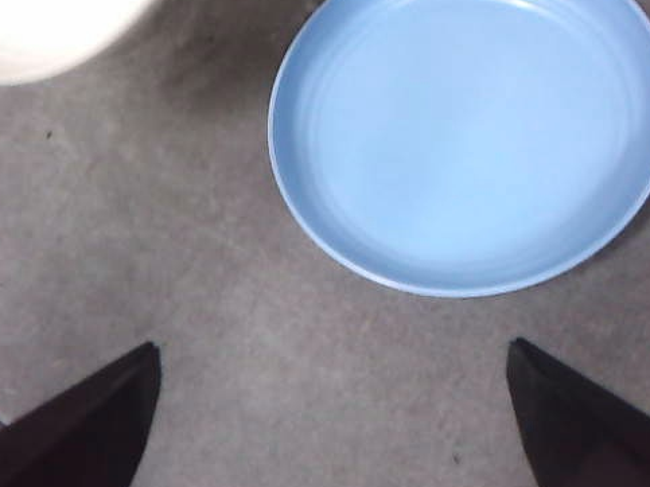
Operator: The spot at (x=432, y=178): how much farther than the spot at (x=646, y=343)?
[A] 4 cm
[B] 7 cm
Robot: A
Operator: depth from camera for the blue plate at (x=474, y=116)
[A] 51 cm
[B] 32 cm
Robot: B
Operator: What distance is the spot at (x=549, y=74) from the camera at?
[A] 31 cm
[B] 49 cm
Robot: A
Operator: What distance is the spot at (x=625, y=104) from the camera at?
[A] 30 cm
[B] 63 cm
[C] 14 cm
[D] 7 cm
Robot: A
Operator: More than 60 cm between the camera and the spot at (x=380, y=85)?
[A] No
[B] Yes
Robot: A
Operator: If you measured straight from the spot at (x=432, y=178) to the blue plate at (x=474, y=116) with a ruler, what would you get?
[A] 8 cm
[B] 4 cm
Robot: B
Operator: Could you tell me how far apart the spot at (x=350, y=15) and the spot at (x=625, y=104) really are?
[A] 7 cm
[B] 16 cm
Robot: B
